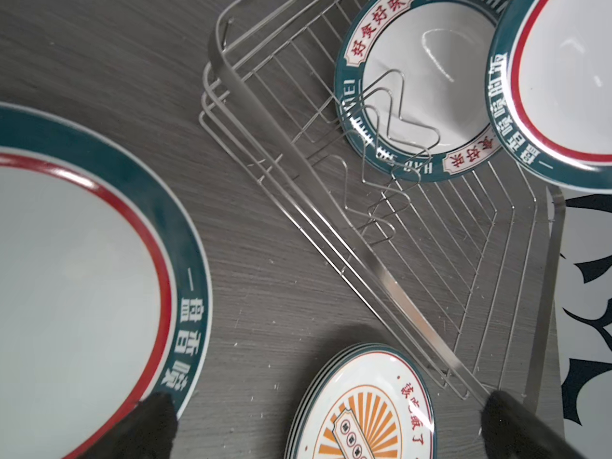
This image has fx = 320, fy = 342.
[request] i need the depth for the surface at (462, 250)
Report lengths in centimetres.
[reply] 46.9 cm.
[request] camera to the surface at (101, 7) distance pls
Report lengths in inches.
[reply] 9.7 in.
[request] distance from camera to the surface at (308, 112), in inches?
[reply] 13.5 in.
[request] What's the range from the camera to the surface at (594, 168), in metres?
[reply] 0.238 m.
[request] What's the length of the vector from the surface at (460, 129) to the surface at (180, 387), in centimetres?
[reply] 31.7 cm.
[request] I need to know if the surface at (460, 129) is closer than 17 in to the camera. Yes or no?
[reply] Yes.
